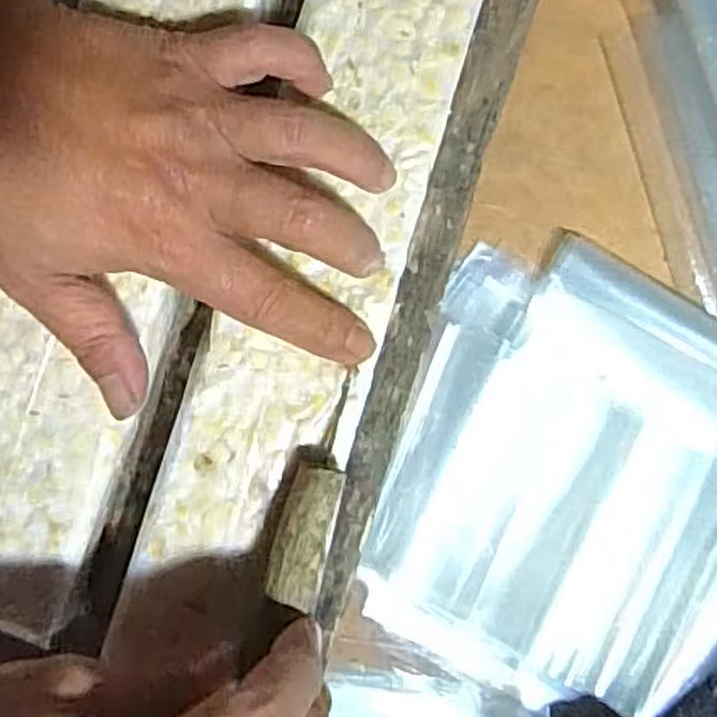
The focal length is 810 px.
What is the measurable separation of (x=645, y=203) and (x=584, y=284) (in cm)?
4.9

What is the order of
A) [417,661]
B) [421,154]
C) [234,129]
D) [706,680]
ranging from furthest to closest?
[417,661] > [706,680] > [421,154] > [234,129]

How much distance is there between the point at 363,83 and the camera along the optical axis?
29.6 cm

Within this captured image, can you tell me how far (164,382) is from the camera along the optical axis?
33.9 centimetres

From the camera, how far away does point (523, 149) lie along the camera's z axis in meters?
0.360

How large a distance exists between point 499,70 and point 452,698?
27.5 centimetres

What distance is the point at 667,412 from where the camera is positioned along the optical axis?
0.353 metres

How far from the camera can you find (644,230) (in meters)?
0.361

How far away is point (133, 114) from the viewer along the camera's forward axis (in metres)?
0.246

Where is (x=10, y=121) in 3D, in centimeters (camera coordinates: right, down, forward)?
(-10.3, -7.1, 23.3)

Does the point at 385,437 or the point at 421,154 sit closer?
the point at 421,154

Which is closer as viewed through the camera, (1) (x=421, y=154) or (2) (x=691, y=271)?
(1) (x=421, y=154)

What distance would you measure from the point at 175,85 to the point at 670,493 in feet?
0.858

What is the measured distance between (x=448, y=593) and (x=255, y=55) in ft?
0.780

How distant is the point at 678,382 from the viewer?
35.0 centimetres

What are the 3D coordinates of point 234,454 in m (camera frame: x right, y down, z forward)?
(-0.047, 0.035, 0.307)

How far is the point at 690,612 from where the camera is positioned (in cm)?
34.4

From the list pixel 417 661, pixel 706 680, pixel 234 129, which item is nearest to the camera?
pixel 234 129

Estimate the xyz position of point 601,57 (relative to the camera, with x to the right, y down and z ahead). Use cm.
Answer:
(10.9, -13.6, 35.5)

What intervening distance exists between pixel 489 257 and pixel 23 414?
0.204 metres

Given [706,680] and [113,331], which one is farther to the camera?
[706,680]

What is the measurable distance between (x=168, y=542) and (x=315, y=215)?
0.452ft

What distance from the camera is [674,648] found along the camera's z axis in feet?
1.126
